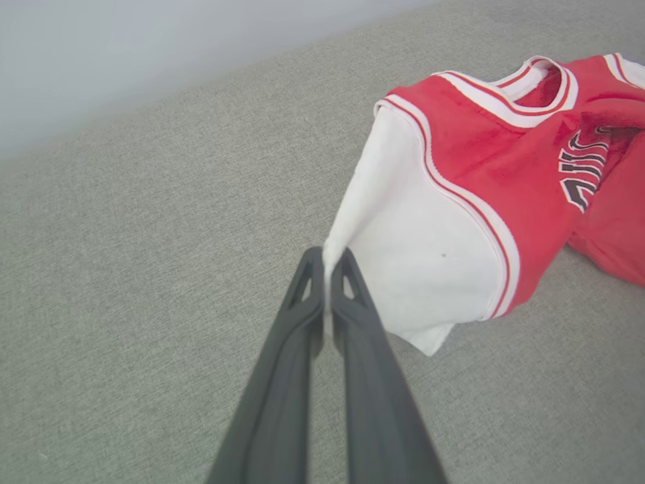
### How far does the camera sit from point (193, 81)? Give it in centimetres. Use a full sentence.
Point (193, 81) appears at a camera distance of 48.2 cm.

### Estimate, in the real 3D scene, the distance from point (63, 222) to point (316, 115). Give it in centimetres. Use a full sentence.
The straight-line distance between point (63, 222) and point (316, 115) is 22.8 cm.

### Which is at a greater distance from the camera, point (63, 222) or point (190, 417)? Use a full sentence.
Between point (63, 222) and point (190, 417), the one lying at greater depth is point (63, 222).

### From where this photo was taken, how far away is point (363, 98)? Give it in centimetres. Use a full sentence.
The z-distance from the camera to point (363, 98) is 30.1 cm.

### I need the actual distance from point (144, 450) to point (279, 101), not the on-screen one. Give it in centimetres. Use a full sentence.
Point (279, 101) lies at a distance from point (144, 450) of about 28.9 cm.

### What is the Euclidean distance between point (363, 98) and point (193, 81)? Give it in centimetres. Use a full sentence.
The estimated distance from point (193, 81) to point (363, 98) is 30.8 cm.

